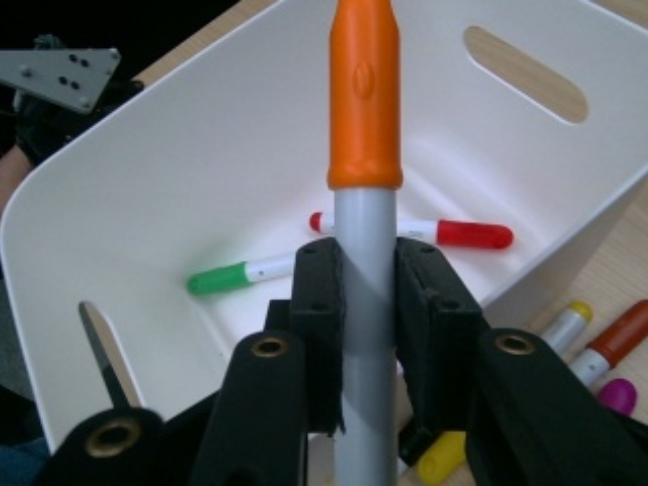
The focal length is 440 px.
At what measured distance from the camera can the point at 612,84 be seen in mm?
185

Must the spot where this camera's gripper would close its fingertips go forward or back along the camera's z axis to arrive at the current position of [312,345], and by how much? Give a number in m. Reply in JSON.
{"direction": "back", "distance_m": 0.037}

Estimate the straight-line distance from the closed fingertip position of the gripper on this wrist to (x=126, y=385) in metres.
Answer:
0.15

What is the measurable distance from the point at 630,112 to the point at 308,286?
0.584ft

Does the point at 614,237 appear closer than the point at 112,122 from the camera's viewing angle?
No

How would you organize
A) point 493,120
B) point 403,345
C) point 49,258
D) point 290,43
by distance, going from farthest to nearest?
point 493,120
point 290,43
point 49,258
point 403,345

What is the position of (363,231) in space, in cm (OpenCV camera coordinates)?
(0.9, -0.2, 9.8)

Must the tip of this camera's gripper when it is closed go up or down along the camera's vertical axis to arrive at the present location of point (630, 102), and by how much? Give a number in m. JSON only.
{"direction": "up", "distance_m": 0.067}

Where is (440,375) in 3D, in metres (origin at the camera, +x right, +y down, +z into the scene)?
(0.020, 0.023, 0.076)

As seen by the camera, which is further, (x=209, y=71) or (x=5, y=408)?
(x=5, y=408)

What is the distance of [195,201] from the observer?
0.902 feet

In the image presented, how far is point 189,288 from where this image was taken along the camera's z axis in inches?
12.15

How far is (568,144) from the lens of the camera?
0.739 feet

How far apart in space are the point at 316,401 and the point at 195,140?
0.20 metres

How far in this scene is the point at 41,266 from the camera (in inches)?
8.09

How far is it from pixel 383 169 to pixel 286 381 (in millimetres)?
54

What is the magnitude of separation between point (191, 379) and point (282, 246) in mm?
108

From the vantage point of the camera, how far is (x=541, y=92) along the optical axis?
0.34m

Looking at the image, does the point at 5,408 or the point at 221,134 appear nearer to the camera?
the point at 221,134

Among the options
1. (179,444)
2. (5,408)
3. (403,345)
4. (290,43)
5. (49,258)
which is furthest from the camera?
(5,408)

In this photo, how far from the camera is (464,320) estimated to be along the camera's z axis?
74 mm

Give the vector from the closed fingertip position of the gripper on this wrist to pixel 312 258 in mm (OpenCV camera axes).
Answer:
(-12, -5, -18)

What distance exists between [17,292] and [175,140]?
10.7 cm

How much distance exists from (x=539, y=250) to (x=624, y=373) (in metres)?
0.08

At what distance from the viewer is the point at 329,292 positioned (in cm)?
8.1

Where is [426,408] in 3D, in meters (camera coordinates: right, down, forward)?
(0.018, 0.029, 0.078)

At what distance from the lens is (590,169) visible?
0.22m
